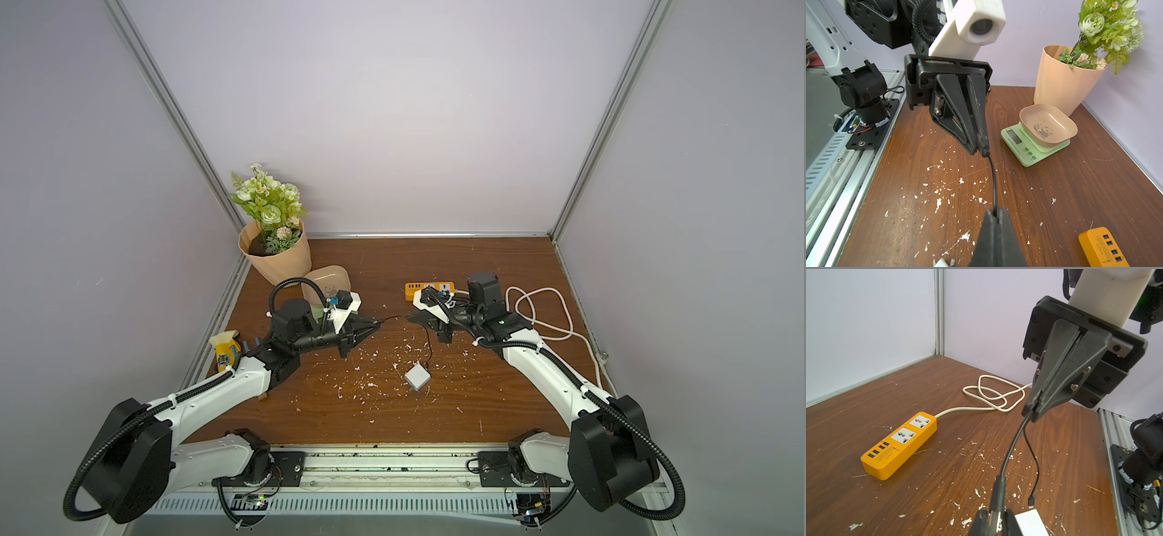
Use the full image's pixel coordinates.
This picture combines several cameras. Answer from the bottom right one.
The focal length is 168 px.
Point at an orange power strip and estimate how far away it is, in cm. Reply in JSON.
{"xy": [898, 445], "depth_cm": 32.3}
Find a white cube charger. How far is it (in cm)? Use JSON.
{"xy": [1034, 529], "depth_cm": 25.8}
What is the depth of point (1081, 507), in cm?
33.0
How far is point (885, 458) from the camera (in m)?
0.29
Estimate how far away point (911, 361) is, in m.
0.67
